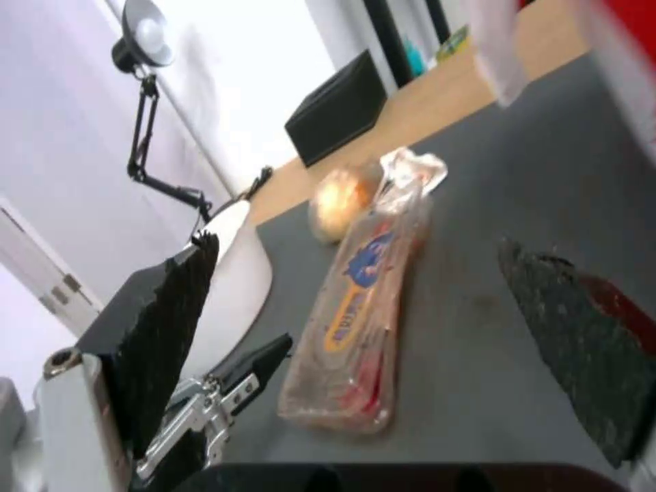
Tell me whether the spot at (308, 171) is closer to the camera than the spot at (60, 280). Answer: yes
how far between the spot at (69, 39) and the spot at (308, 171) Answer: approx. 80.0 cm
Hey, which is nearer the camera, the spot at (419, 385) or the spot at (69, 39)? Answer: the spot at (419, 385)
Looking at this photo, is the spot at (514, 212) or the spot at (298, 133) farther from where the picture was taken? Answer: the spot at (298, 133)
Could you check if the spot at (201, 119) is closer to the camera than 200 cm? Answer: yes
